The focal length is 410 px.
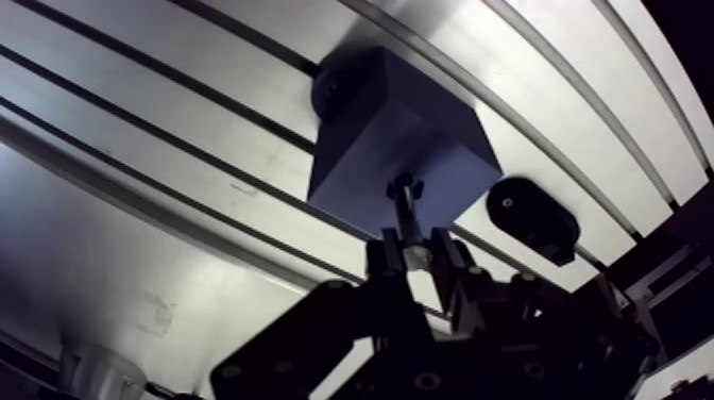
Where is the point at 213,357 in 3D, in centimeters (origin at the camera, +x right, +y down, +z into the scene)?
(-16.2, 19.4, 47.2)

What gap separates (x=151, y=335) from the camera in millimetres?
446

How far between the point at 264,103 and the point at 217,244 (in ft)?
0.459

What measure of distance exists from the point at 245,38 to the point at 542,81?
18.8cm

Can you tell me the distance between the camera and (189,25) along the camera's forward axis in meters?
0.219

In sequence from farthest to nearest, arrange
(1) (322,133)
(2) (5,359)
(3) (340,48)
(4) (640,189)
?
1. (2) (5,359)
2. (4) (640,189)
3. (1) (322,133)
4. (3) (340,48)

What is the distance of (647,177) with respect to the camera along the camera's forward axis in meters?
0.273

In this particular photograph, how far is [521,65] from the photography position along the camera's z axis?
0.226 m

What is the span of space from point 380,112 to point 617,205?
0.255 metres

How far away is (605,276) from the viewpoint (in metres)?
1.856

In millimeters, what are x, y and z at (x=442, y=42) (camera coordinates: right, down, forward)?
(59, -95, 221)

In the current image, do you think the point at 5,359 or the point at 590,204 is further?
the point at 5,359

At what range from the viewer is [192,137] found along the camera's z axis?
27.3 centimetres

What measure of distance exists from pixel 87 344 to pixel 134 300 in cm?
19.5

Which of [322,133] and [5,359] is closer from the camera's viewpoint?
[322,133]

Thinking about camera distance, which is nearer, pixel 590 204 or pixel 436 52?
pixel 436 52

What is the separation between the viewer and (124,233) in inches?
12.79

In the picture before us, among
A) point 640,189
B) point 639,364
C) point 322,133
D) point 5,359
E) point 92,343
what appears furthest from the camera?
point 5,359

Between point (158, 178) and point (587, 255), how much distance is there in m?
0.395

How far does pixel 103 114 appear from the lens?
0.260 meters

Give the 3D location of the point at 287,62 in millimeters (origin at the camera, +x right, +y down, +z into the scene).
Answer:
(-33, -87, 237)

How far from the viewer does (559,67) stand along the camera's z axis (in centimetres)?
23.2

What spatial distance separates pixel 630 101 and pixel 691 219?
1.069 metres
